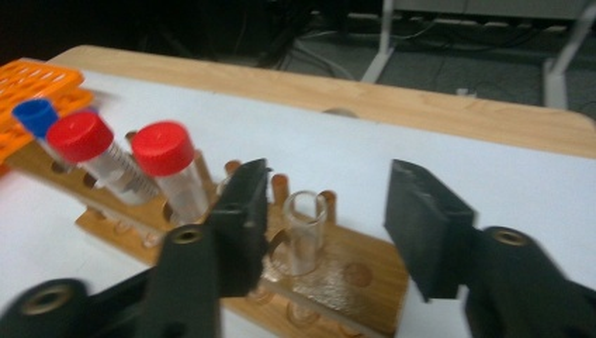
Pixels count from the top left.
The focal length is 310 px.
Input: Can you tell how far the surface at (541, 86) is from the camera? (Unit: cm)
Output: 134.5 centimetres
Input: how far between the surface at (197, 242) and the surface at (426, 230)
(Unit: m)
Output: 0.054 metres
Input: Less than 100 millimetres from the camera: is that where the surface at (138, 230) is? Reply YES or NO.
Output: NO
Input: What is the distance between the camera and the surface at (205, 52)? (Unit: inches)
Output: 59.2 inches
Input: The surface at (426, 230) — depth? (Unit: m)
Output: 0.075 metres
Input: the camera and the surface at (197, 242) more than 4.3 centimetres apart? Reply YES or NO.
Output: YES
